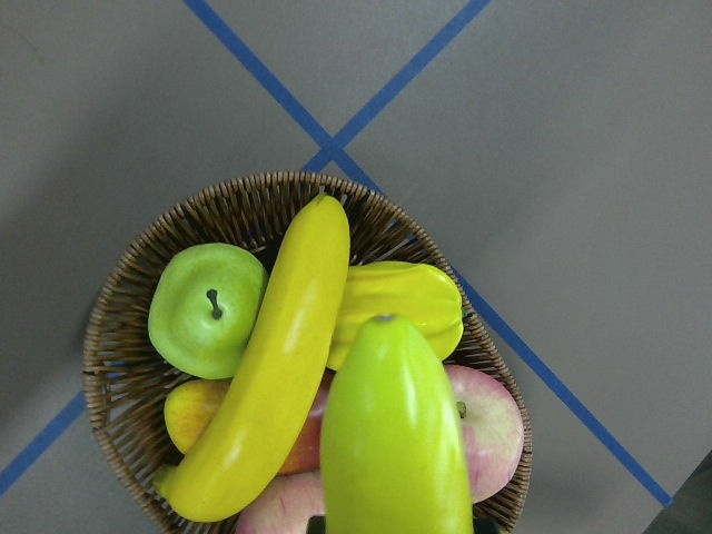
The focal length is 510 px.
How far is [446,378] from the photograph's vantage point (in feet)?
0.433

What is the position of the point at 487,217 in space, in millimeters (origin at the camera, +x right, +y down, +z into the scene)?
(96, -35, 374)

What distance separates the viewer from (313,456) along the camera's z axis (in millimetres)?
297

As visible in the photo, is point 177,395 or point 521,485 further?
point 521,485

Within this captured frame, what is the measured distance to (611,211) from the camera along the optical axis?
15.59 inches

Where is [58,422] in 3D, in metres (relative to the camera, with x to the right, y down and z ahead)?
(-0.188, 0.099, 0.323)

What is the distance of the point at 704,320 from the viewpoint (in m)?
0.422

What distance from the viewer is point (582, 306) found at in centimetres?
39.6

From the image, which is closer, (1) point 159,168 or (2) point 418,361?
(2) point 418,361

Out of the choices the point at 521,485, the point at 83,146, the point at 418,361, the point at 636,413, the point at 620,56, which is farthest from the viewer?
the point at 636,413

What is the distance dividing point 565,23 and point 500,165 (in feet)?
0.380

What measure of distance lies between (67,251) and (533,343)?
32.8cm

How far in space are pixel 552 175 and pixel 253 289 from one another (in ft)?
0.796

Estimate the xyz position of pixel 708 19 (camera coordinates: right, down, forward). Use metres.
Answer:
(0.278, -0.194, 0.402)

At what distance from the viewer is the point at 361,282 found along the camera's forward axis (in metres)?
0.293

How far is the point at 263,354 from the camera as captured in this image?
0.793 feet

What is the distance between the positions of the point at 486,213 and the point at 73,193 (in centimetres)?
27.5

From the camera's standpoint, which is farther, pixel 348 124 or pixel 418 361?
pixel 348 124

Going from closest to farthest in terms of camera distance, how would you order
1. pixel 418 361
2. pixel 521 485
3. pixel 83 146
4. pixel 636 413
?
pixel 418 361 → pixel 83 146 → pixel 521 485 → pixel 636 413

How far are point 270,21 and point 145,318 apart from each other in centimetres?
20.4

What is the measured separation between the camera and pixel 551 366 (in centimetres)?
39.4

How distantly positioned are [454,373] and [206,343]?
151mm

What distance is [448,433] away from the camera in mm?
121
